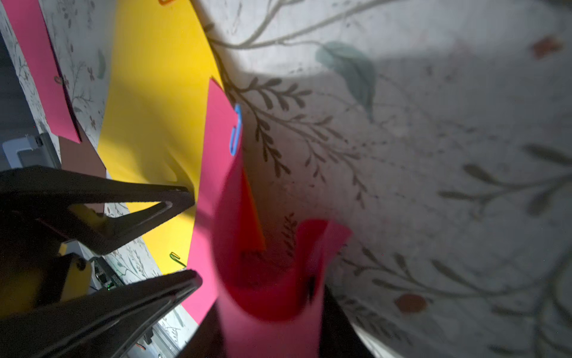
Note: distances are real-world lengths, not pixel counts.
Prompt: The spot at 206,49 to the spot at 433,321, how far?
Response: 13 centimetres

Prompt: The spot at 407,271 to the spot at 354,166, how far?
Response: 4 centimetres

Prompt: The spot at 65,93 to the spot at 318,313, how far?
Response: 33 centimetres

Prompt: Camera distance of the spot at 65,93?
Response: 23 centimetres

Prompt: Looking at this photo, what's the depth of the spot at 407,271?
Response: 7 centimetres

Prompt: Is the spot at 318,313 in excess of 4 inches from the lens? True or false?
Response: False

